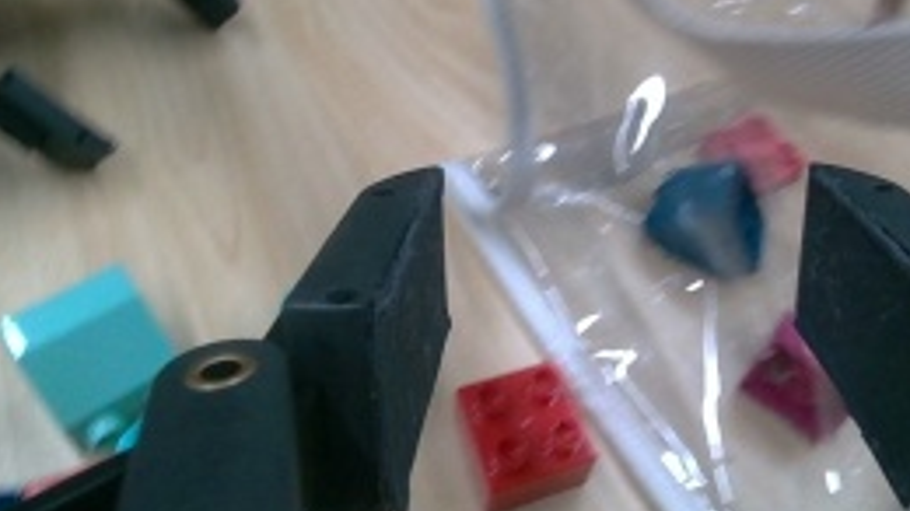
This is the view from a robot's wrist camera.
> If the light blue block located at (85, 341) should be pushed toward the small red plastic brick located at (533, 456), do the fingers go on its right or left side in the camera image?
left
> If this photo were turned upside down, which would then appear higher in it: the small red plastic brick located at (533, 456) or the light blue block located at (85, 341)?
the small red plastic brick
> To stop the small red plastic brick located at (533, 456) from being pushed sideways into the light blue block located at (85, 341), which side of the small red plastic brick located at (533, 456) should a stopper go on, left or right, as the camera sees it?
left
